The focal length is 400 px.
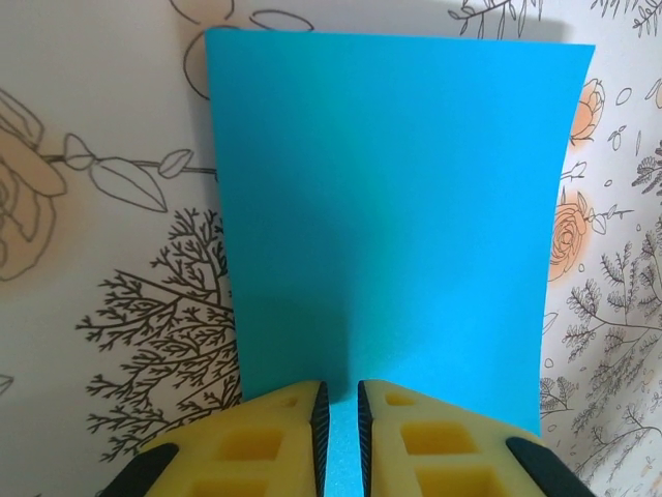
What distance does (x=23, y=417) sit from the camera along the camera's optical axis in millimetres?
63

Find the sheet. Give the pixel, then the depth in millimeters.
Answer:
(394, 206), 87 millimeters

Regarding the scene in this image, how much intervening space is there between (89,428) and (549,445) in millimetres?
174

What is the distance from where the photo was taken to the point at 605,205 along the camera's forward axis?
138mm

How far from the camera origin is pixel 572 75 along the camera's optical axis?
0.104 m

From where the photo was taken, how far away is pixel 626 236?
0.153 m

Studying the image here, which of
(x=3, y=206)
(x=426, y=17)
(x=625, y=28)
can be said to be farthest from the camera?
(x=625, y=28)

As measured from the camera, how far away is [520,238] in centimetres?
11.2

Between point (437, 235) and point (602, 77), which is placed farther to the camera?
point (602, 77)

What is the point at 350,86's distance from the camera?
73 mm

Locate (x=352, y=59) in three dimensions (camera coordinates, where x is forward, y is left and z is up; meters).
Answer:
(0.072, -0.003, 0.034)

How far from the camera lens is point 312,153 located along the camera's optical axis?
7.4cm

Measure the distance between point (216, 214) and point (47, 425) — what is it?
0.044 meters

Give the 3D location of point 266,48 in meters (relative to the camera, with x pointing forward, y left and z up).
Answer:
(0.065, 0.011, 0.033)

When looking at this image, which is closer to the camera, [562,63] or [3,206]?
[3,206]

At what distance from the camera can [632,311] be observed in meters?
0.174

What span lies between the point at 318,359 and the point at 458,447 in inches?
1.33
